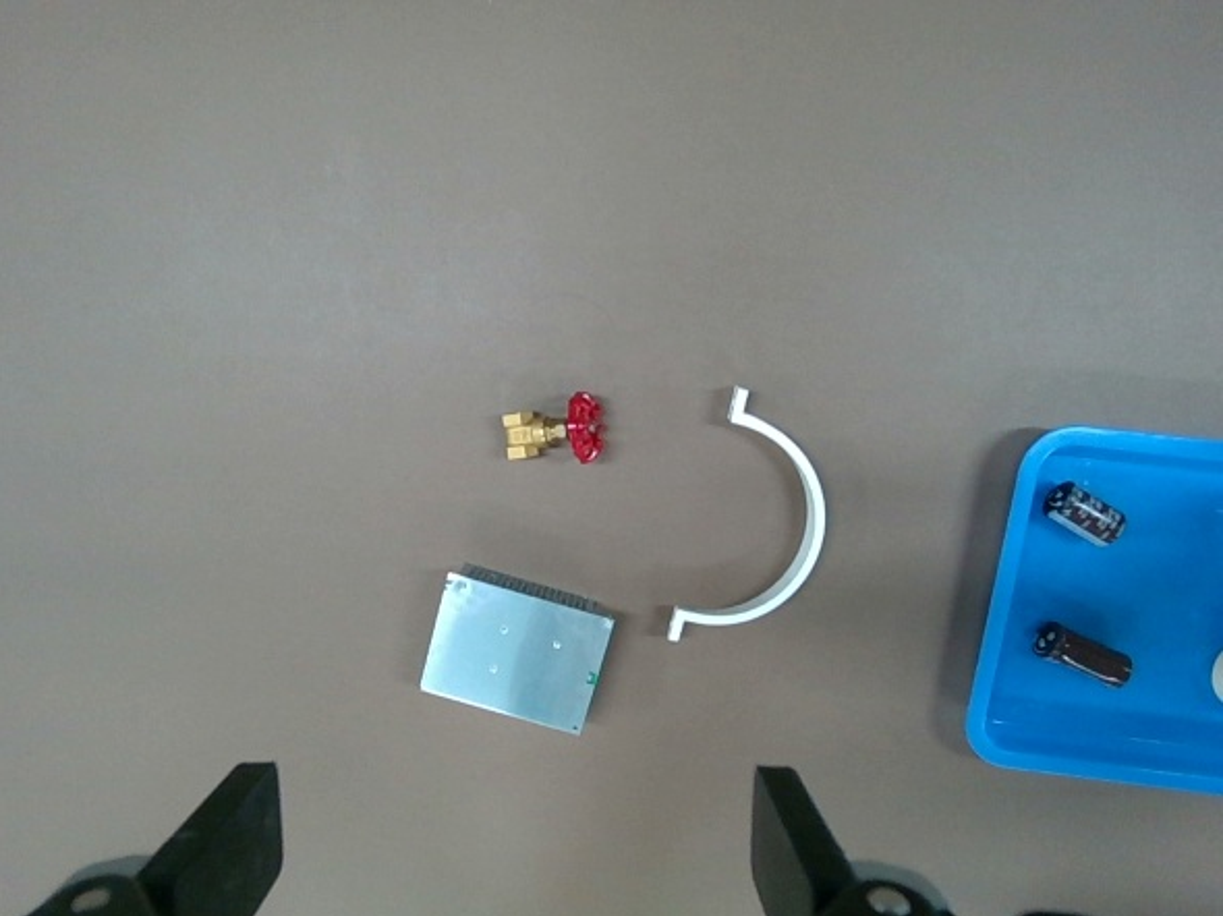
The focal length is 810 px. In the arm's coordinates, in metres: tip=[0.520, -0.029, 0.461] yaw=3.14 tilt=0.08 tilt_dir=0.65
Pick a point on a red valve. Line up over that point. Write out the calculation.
Red valve: pixel (585, 425)
Going straight down, the gripper lands at: (590, 505)
Gap right in the picture: about -0.001 m
Gap up in the picture: about 0.063 m
Picture right, in the arm's axes = (cos(yaw), sin(yaw)) = (cos(3.14), sin(3.14)) = (-1.000, 0.002)
Picture up, in the arm's axes = (-sin(yaw), cos(yaw)) = (-0.002, -1.000)
Move = gap right * picture right + gap up * picture up = -0.001 * (-1.000, 0.002) + 0.063 * (-0.002, -1.000) = (0.001, -0.063) m
New position = tip + move = (0.520, -0.029) + (0.001, -0.063) = (0.521, -0.092) m
Distance to move = sqrt(0.001^2 + (-0.063)^2) = 0.063 m
Already lined up (within 0.02 m)? 0.063 >= 0.02, so no
